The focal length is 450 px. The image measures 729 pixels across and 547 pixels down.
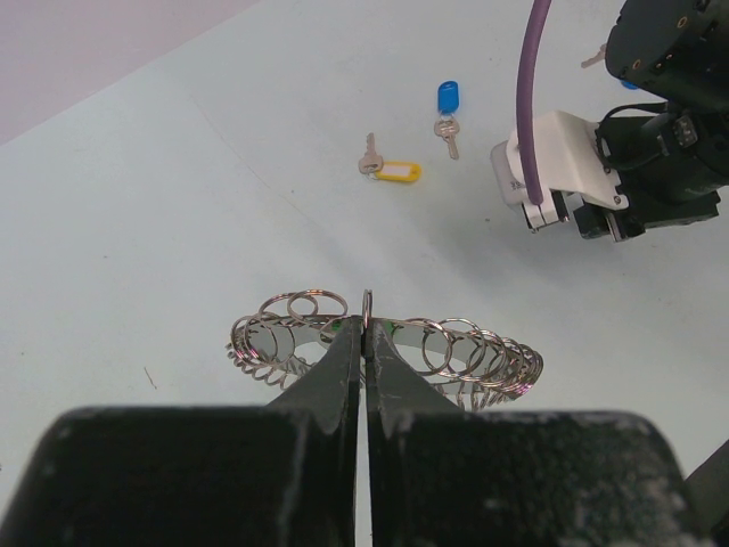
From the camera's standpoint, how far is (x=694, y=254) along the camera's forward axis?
1.258 feet

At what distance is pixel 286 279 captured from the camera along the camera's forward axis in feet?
1.363

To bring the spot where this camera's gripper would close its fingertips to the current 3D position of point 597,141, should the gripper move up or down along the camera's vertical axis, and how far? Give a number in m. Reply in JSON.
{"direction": "up", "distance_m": 0.103}

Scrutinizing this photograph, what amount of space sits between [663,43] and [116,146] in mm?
531

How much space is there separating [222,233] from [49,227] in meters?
0.199

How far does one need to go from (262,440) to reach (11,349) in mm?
507

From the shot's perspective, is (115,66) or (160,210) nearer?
(160,210)

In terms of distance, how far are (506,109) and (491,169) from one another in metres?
0.080

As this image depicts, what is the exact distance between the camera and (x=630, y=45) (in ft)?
0.673

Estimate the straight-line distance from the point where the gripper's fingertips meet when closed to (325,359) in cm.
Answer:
4.2

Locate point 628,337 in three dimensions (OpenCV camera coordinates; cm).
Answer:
(21.2, 5.0, 36.0)

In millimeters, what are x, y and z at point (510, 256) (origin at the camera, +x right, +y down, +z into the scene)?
(128, -18, 400)

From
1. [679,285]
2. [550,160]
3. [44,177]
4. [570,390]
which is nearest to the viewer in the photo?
[550,160]

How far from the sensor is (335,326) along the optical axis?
159 mm

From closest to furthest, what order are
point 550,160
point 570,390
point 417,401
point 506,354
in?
point 417,401 → point 506,354 → point 550,160 → point 570,390

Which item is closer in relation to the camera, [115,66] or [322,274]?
[322,274]

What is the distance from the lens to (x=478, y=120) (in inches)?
18.50

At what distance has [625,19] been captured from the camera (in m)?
0.209

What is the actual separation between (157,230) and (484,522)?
19.11 inches

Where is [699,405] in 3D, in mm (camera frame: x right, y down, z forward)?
(252, 98, 335)

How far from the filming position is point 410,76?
50.7 cm

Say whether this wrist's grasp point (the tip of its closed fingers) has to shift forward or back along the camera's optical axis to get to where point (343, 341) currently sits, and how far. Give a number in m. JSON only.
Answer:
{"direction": "back", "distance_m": 0.027}

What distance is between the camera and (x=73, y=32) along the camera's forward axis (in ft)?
1.613

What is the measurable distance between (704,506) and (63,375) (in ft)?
1.722

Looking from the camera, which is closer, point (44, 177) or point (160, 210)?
point (160, 210)

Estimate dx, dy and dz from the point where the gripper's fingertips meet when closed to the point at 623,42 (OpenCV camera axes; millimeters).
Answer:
(123, -128, 59)

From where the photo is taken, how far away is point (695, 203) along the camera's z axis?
0.287 m
